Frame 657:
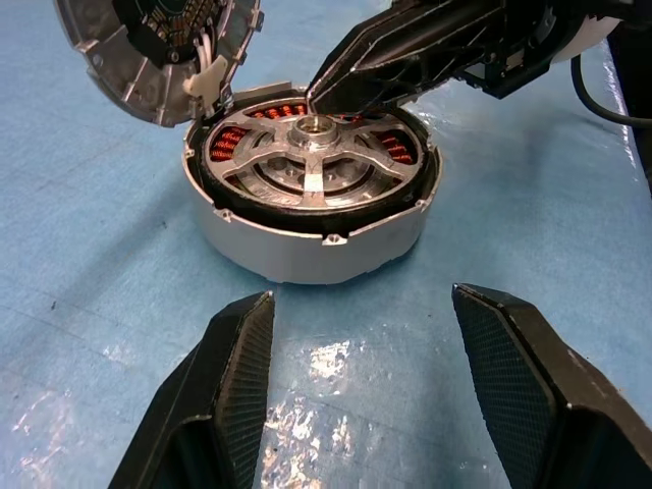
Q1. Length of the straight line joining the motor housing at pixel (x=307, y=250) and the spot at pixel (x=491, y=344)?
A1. 5.3 cm.

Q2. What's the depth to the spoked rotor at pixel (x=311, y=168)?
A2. 12.9 cm.

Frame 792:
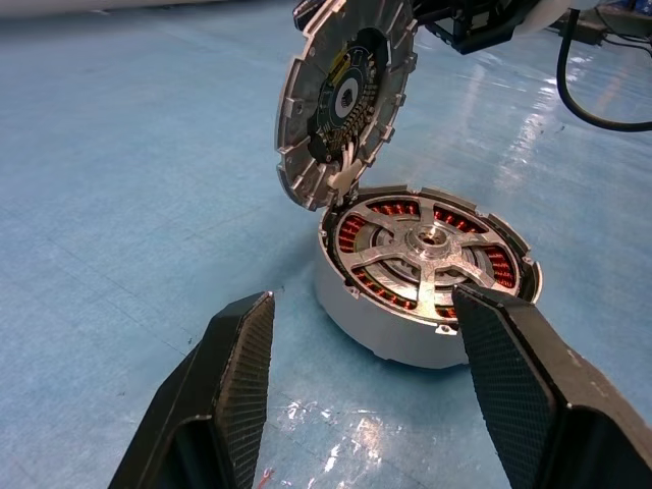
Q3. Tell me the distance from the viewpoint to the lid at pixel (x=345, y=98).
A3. 14.7 cm.

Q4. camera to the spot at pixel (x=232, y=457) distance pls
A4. 6.8 cm.

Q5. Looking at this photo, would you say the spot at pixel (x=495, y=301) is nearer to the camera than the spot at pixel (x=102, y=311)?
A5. Yep.

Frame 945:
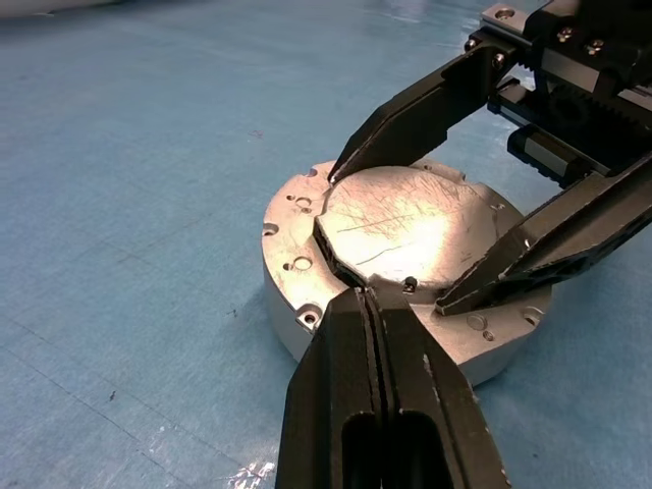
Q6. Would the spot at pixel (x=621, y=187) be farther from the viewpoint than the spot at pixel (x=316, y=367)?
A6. Yep.

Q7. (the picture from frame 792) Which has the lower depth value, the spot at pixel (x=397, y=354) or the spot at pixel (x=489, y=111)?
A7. The spot at pixel (x=397, y=354).

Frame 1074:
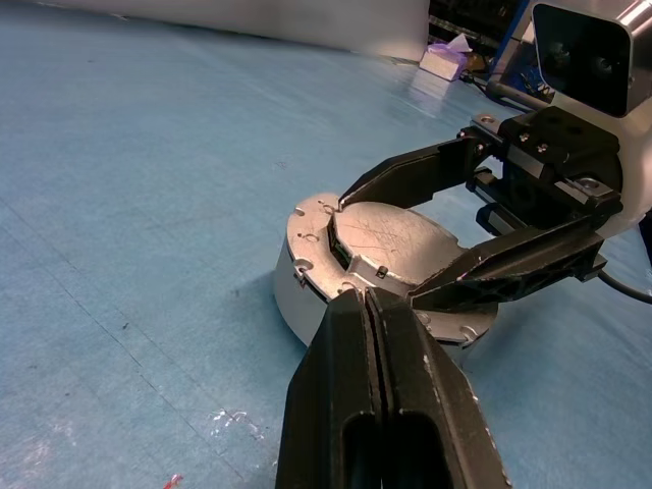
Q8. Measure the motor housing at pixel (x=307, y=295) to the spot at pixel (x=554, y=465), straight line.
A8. 12.6 cm.

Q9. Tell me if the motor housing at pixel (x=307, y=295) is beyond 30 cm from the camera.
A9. Nope.

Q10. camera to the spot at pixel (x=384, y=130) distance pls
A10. 46.0 cm.

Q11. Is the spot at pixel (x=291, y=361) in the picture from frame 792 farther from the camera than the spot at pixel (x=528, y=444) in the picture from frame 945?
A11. Yep.

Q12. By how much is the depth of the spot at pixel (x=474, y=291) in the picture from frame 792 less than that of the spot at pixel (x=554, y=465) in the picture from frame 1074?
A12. 6.2 cm.

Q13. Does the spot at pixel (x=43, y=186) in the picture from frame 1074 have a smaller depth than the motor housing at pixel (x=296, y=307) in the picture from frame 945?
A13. Nope.

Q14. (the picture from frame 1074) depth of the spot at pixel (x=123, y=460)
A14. 12.1 cm.

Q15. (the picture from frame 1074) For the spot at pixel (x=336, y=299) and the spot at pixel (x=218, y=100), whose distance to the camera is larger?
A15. The spot at pixel (x=218, y=100).

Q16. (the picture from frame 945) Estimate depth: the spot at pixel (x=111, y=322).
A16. 13.8 cm.

